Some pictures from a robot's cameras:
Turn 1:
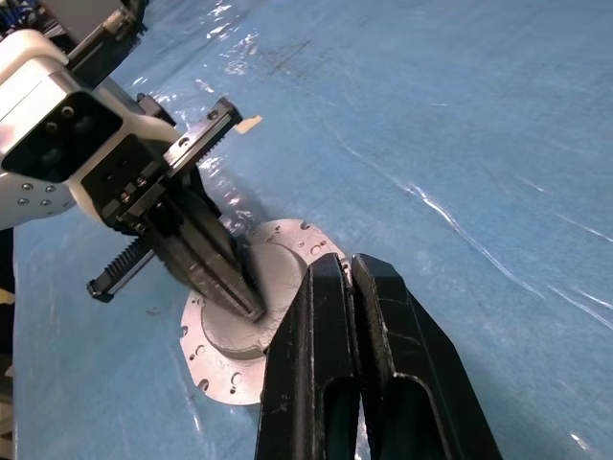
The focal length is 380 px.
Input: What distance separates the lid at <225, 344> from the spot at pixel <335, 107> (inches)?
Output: The distance from the lid at <225, 344> to the spot at pixel <335, 107> is 8.8 inches.
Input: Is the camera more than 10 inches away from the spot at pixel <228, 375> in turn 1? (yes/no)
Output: no
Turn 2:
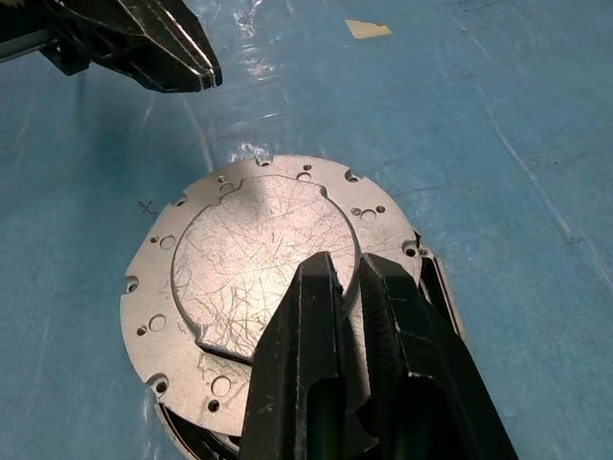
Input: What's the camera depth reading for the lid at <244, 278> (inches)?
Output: Looking through the camera, the lid at <244, 278> is about 4.3 inches away.
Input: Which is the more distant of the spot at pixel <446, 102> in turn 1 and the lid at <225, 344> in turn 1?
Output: From the camera's viewpoint, the farther of the spot at pixel <446, 102> in turn 1 and the lid at <225, 344> in turn 1 is the spot at pixel <446, 102> in turn 1.
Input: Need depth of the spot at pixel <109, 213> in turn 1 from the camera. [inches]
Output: The distance from the camera to the spot at pixel <109, 213> in turn 1 is 6.9 inches.
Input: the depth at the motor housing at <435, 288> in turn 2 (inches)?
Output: The picture puts the motor housing at <435, 288> in turn 2 at a depth of 4.5 inches.
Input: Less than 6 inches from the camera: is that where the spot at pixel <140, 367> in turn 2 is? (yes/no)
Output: yes
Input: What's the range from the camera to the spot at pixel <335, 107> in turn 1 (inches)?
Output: The spot at pixel <335, 107> in turn 1 appears at a camera distance of 12.4 inches.
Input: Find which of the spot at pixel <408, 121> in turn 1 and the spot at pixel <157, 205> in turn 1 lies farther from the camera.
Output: Of the spot at pixel <408, 121> in turn 1 and the spot at pixel <157, 205> in turn 1, the one sitting further away is the spot at pixel <408, 121> in turn 1.
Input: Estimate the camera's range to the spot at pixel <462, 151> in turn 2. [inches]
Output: The range from the camera to the spot at pixel <462, 151> in turn 2 is 7.3 inches.
